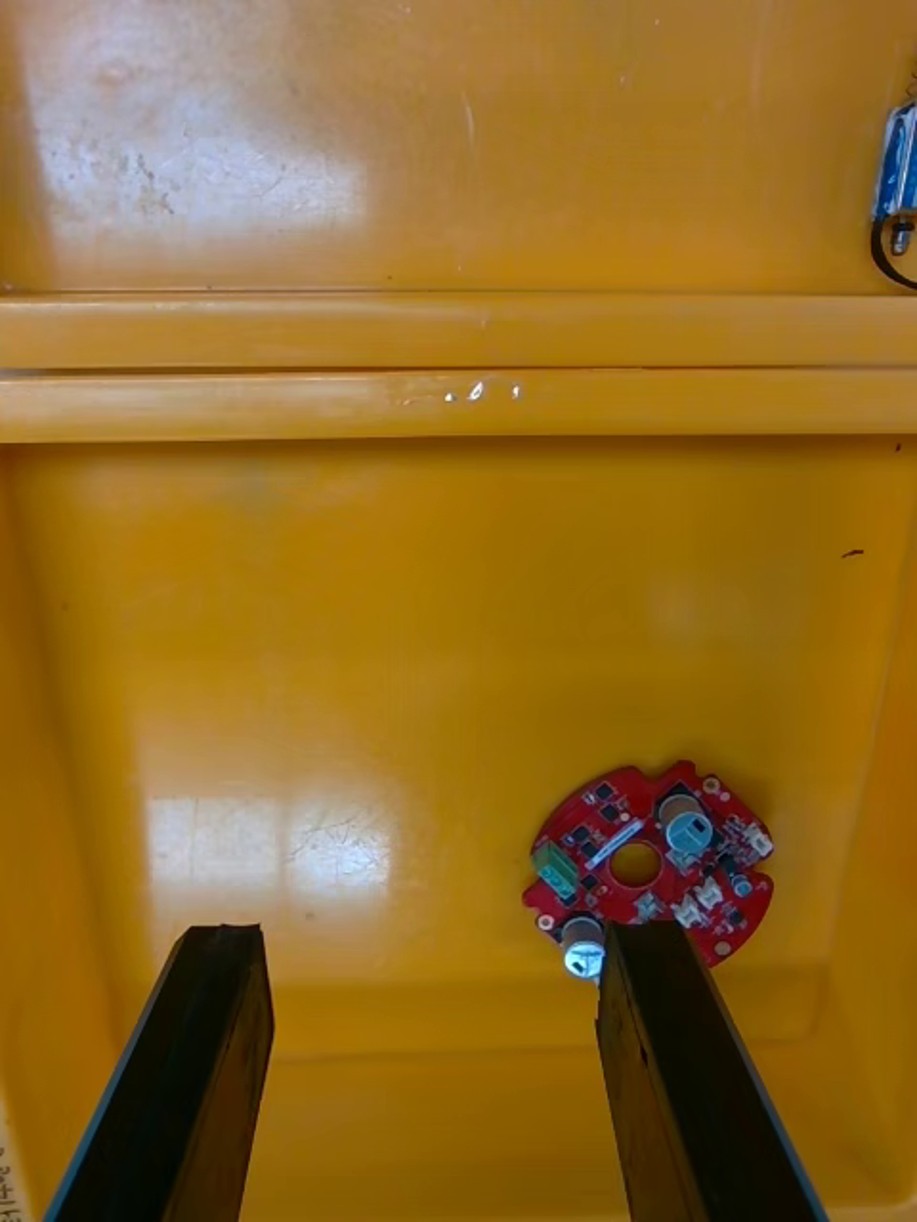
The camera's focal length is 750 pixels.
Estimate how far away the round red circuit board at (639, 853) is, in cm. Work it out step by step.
Actual size ≈ 8.8 cm
Edges: (537, 837), (765, 874)
Size in the image = sqrt((765 - 537)^2 + (874 - 837)^2) = 231 px
Distance = focal length * actual size / size in the image = 750 * 8.8 / 231 = 28.6 cm
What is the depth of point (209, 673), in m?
0.261
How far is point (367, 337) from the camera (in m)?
0.171
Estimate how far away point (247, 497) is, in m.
0.242
